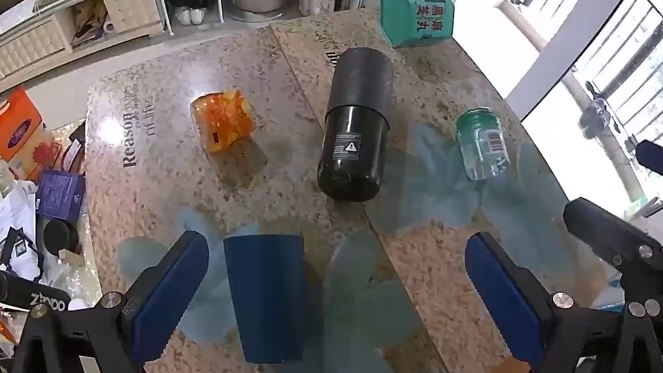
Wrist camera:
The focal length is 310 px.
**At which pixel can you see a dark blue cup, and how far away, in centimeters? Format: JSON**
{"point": [267, 296], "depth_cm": 22.1}

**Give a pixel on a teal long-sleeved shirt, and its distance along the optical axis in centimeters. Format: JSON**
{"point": null, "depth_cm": null}

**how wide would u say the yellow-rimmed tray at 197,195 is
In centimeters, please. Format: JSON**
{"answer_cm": null}

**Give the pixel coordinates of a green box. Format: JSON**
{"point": [418, 15]}

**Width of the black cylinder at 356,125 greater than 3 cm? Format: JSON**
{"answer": true}

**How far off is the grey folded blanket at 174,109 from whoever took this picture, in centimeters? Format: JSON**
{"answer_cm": null}

